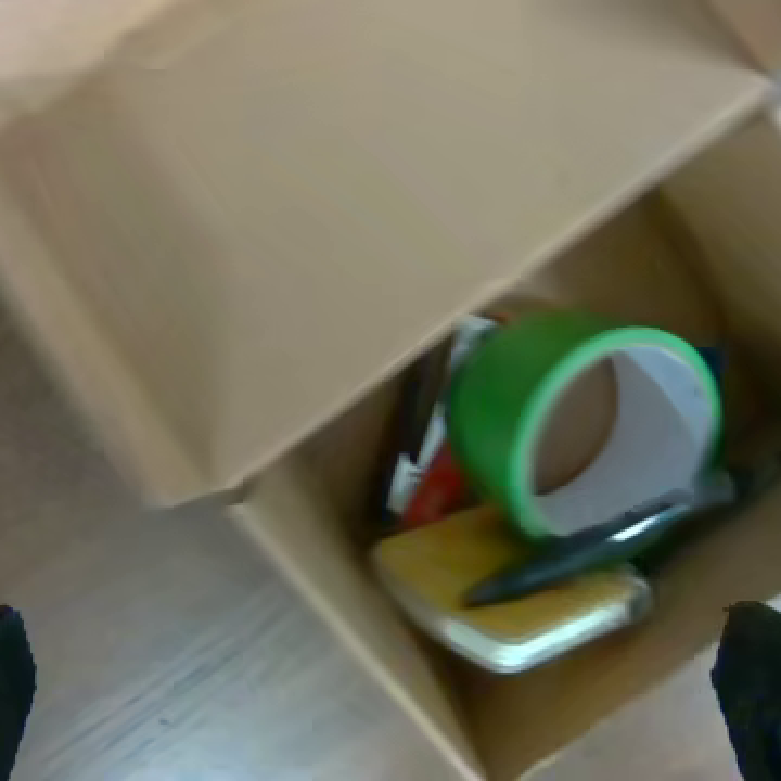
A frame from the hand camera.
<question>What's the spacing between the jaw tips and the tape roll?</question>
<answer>About 0.163 meters straight-line.</answer>
